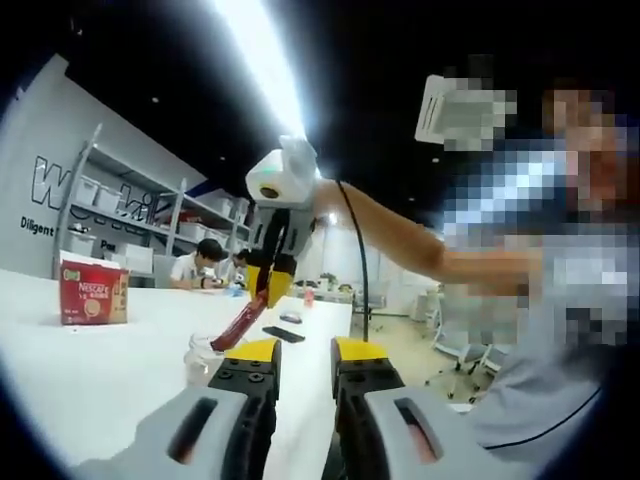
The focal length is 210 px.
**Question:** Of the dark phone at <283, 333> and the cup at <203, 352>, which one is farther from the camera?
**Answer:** The dark phone

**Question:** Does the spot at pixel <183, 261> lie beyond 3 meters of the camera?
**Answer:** No

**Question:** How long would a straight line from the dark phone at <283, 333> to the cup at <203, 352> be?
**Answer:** 0.67 meters

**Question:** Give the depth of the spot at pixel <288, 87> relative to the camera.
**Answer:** 1.53 meters

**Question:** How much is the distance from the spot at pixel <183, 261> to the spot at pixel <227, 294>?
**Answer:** 0.49 meters

